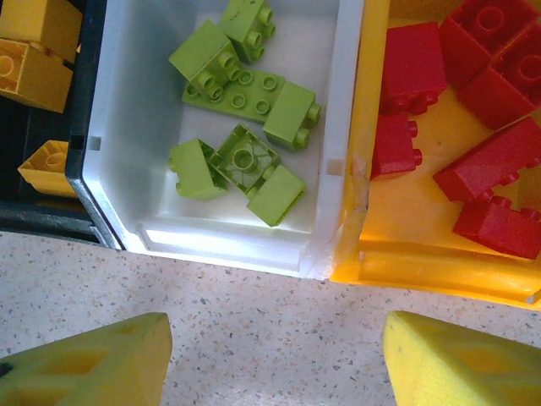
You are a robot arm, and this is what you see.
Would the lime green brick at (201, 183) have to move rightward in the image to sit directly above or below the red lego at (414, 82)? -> Yes
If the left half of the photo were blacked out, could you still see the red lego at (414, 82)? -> Yes
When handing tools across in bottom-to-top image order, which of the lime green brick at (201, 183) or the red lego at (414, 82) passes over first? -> The lime green brick
